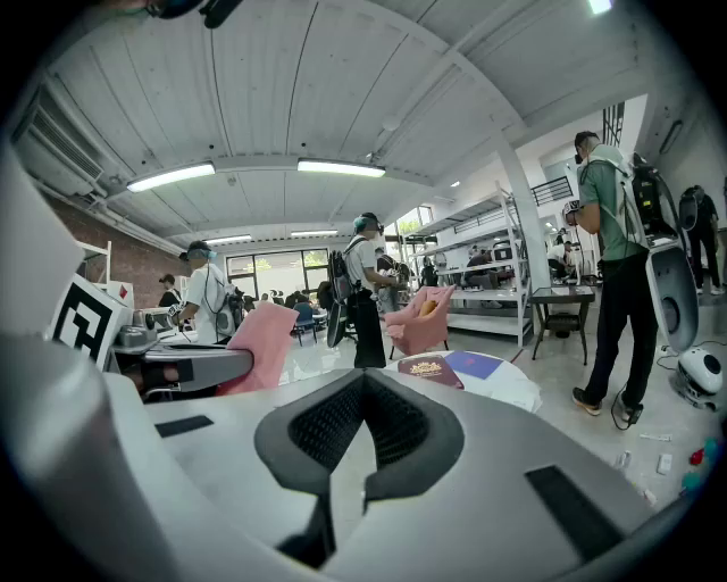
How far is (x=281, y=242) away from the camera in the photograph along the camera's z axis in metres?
5.346

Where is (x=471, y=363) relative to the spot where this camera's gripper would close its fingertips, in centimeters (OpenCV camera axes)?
(38.5, 22.3, 42.4)

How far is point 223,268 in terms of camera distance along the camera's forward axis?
478.9 centimetres

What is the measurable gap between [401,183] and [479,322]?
9.345 ft

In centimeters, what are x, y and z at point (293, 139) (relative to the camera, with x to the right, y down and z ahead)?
(-87.9, -178.0, 162.0)

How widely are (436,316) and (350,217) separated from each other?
138.37 inches

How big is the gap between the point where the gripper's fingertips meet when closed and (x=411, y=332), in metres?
1.569

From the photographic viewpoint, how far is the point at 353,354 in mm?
2520

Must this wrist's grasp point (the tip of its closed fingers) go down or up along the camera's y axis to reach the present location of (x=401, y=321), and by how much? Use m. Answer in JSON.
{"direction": "down", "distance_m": 0.365}

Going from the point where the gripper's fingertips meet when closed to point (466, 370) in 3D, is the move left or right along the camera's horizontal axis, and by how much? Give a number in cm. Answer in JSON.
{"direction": "right", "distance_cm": 34.6}

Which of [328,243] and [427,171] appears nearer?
[427,171]

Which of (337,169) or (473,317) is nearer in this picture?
(337,169)

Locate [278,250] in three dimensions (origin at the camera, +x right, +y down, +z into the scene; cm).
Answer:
(-290.2, -118.1, 530.8)

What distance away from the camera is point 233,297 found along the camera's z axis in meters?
1.029

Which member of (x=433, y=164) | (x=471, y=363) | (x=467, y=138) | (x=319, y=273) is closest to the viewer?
(x=471, y=363)

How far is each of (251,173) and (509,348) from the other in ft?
13.780

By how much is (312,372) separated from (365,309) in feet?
4.375

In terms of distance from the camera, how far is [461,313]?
2855mm

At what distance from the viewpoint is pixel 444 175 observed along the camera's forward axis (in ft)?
8.708

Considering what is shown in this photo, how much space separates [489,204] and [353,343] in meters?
3.015

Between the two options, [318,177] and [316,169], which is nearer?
[316,169]

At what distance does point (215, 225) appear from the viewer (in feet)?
9.922

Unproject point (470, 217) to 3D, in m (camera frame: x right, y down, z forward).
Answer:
(1.693, -1.109, 2.435)

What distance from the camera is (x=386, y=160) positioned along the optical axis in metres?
2.308

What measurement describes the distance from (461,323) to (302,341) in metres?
3.125

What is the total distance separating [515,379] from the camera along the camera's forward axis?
371 millimetres

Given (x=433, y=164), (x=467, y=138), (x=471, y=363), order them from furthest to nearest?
(x=433, y=164) > (x=467, y=138) > (x=471, y=363)
